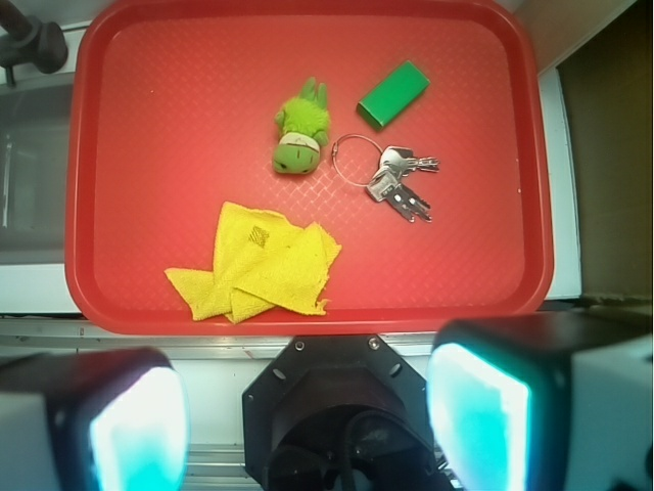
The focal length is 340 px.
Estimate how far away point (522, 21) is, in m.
0.30
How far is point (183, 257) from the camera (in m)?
0.29
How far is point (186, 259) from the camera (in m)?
0.29
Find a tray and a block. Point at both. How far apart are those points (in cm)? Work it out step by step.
Tray: at (143, 154), depth ≈ 29.0 cm
Block: at (392, 94), depth ≈ 28.7 cm
Difference across the image ≈ 22.4 cm
Depth difference = 29.0 - 28.7 = 0.3 cm
Straight-line distance = sqrt(difference across the image^2 + depth difference^2) = sqrt(22.4^2 + 0.3^2) = 22.4 cm
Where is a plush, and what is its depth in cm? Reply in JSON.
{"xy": [300, 139], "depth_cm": 26.3}
